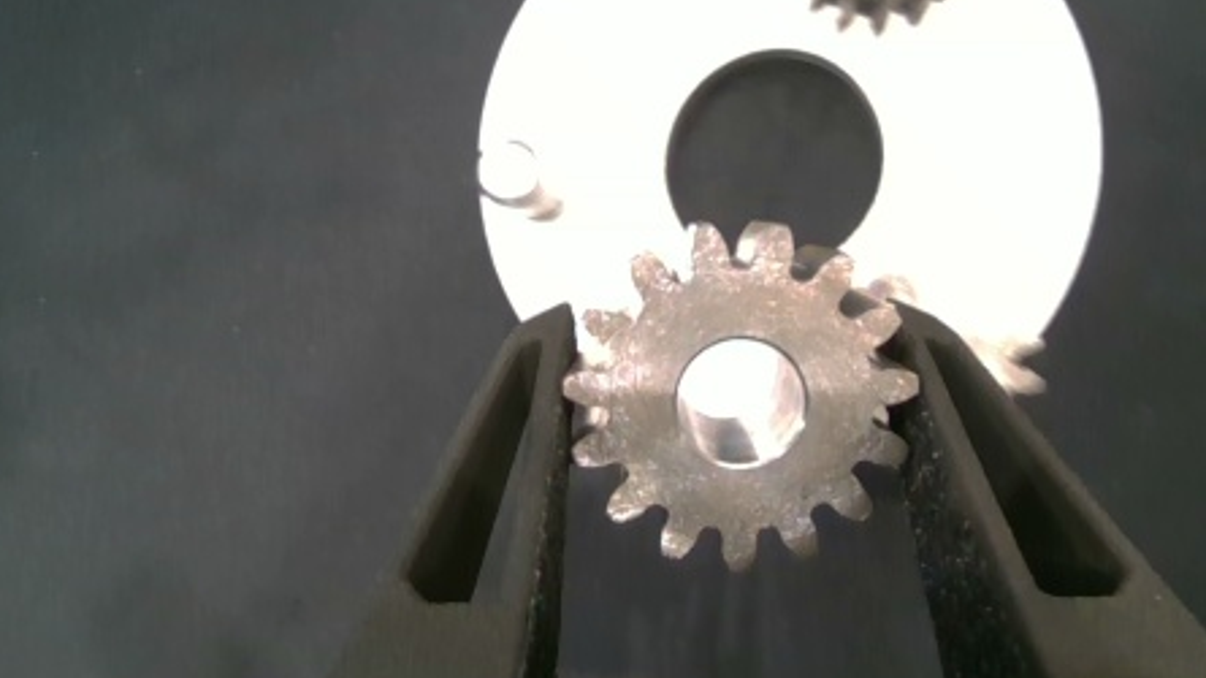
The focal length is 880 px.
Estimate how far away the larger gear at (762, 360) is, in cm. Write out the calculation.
Physical size: about 3.6 cm
Edges: (664, 509), (835, 252)
Apparent size = sqrt((835 - 664)^2 + (509 - 252)^2) = 309 px
Depth = focal length * physical size / apparent size = 880 * 3.6 / 309 = 10.3 cm
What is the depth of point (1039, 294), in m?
0.191
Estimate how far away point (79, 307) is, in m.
0.241
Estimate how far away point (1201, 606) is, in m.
0.195
